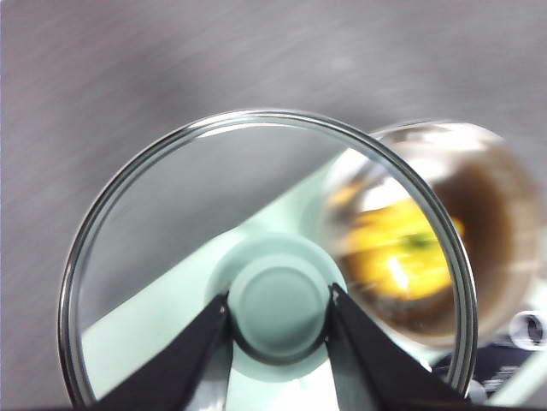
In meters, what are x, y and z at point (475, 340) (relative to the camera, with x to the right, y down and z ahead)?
(0.074, 0.051, 0.148)

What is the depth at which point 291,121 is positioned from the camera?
16.3cm

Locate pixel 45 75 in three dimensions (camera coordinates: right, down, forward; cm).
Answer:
(-25.1, -13.9, 41.8)

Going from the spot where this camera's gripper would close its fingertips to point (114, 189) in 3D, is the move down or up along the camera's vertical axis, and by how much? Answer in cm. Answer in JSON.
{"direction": "up", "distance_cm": 3.6}

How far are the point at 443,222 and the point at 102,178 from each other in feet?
1.14

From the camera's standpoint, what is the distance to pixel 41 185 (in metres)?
0.39

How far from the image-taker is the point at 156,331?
0.29 meters

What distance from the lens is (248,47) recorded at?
44.0 centimetres

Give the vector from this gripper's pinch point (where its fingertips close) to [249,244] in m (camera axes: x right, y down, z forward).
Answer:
(-0.011, -0.017, 0.002)

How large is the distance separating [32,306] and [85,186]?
123 millimetres

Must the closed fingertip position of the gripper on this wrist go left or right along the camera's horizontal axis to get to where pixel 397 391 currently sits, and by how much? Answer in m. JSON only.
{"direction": "right", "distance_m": 0.020}

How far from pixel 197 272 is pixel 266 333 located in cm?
20.2

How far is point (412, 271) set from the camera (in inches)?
10.64

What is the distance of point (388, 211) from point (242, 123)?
0.15 m

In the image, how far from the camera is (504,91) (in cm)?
44.8

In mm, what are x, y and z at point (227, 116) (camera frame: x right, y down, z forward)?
(-21, -36, 157)

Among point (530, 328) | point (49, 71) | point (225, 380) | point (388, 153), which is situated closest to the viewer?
point (225, 380)

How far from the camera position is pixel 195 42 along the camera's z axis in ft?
1.44

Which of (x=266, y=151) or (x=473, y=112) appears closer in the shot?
(x=266, y=151)

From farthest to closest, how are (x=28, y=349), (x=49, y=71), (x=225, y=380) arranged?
(x=49, y=71) > (x=28, y=349) > (x=225, y=380)

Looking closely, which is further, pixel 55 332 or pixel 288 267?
pixel 55 332

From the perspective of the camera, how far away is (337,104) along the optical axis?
0.43 meters

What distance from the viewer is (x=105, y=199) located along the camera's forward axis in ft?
0.49

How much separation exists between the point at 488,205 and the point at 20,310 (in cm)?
41.7

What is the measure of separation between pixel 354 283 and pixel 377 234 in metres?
0.04

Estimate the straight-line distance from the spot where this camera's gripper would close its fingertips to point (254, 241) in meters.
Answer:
0.02

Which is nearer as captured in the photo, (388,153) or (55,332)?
(388,153)
